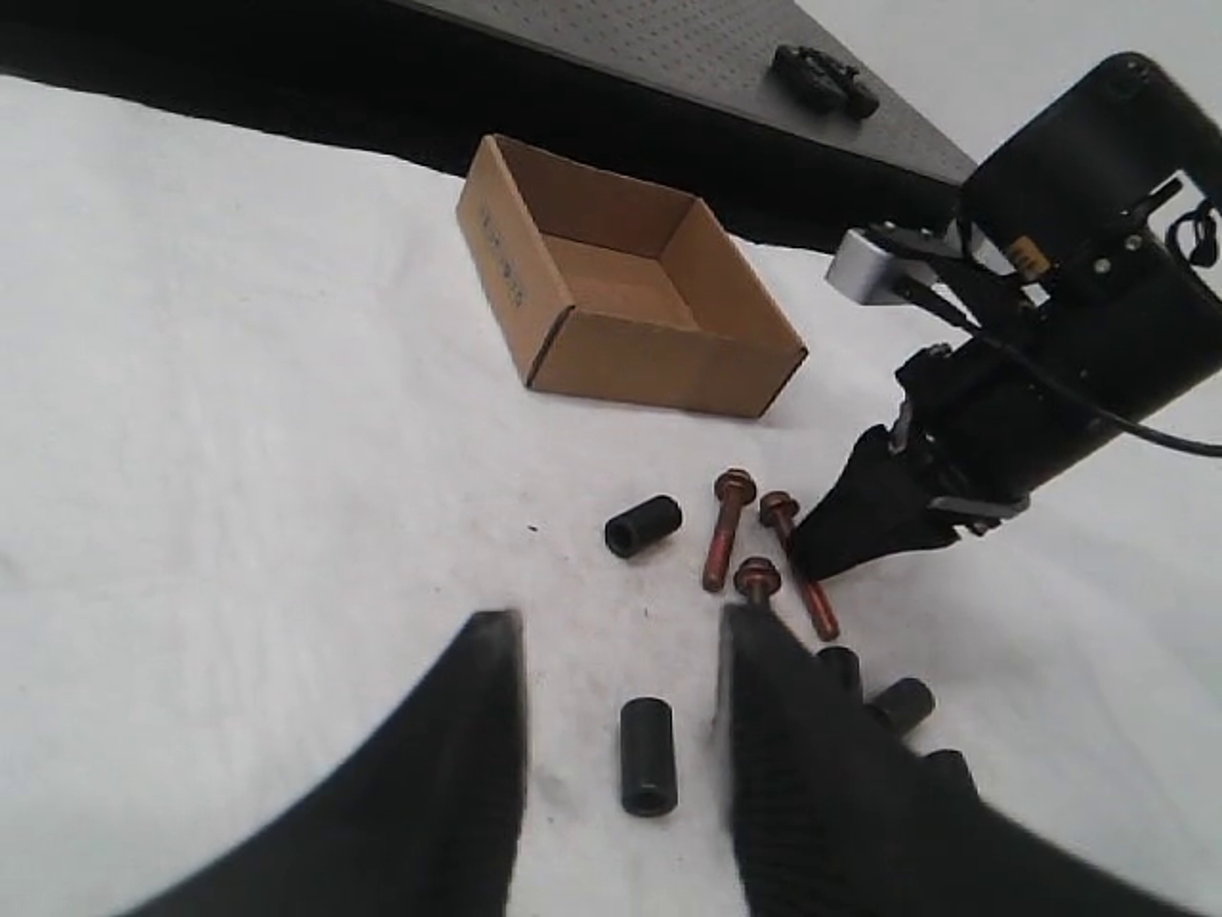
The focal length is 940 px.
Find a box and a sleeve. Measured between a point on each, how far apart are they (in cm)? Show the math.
Box: at (650, 365), depth ≈ 45.3 cm
Sleeve: at (648, 755), depth ≈ 30.2 cm
Gap across the image ≈ 13.3 cm
Depth gap = 45.3 - 30.2 = 15.1 cm
Straight-line distance = √(gap across the image² + depth gap²) = √(13.3² + 15.1²) = 20.1 cm
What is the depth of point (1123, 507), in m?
0.664
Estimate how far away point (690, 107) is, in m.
0.705
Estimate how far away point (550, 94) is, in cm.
65.4
